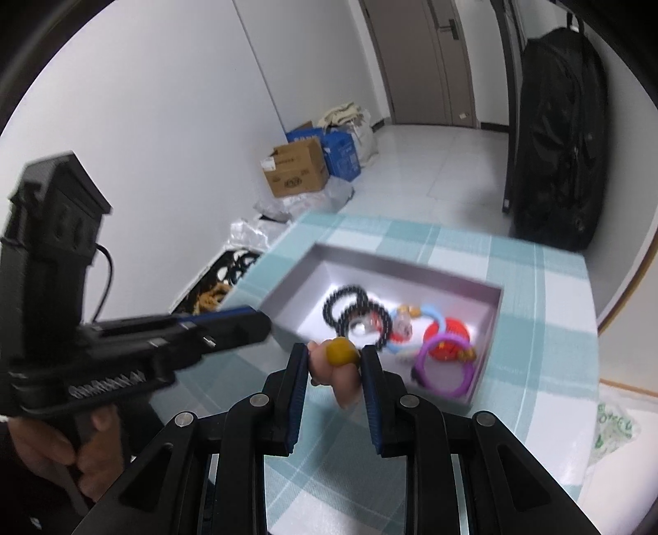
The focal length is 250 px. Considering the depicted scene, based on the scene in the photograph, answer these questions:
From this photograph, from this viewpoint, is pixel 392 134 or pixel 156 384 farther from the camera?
pixel 392 134

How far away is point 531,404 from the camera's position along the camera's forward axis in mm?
141

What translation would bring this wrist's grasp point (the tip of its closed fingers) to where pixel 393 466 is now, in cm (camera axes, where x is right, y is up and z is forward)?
(4.2, -9.6, 1.9)

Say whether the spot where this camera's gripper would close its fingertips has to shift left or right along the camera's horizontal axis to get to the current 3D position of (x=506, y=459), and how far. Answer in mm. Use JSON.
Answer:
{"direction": "right", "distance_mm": 48}

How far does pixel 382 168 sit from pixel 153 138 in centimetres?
124.9

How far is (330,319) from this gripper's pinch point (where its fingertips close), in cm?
12.2

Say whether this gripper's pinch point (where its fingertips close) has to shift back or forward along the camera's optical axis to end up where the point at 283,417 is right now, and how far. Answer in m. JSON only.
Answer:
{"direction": "back", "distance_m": 0.058}

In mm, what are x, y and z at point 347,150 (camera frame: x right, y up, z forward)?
(65, 740, 1247)

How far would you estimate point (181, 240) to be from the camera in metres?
0.912

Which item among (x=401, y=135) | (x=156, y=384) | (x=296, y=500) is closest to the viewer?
(x=156, y=384)

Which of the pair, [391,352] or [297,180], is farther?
[297,180]

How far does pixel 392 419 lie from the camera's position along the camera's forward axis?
0.071 m

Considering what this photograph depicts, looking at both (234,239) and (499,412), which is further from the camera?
(234,239)

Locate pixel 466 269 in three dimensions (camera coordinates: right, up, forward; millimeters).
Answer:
(145, 18, 255)

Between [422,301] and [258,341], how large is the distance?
15.1 cm

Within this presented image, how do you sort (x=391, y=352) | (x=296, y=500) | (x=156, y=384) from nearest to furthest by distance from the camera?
(x=156, y=384)
(x=296, y=500)
(x=391, y=352)

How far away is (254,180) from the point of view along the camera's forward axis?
1.133 metres

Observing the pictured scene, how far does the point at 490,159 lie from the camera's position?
125.4cm

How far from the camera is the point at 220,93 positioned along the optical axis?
0.804m

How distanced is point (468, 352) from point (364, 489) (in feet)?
0.431

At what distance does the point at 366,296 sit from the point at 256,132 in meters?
1.185

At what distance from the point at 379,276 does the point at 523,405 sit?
0.175 m

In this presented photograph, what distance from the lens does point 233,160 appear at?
39.47 inches

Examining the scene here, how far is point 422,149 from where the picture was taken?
1.531 metres

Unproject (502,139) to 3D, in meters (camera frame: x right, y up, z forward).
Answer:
(1.342, 1.175, 1.458)

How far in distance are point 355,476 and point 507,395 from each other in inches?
5.29

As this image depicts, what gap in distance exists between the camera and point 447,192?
1101mm
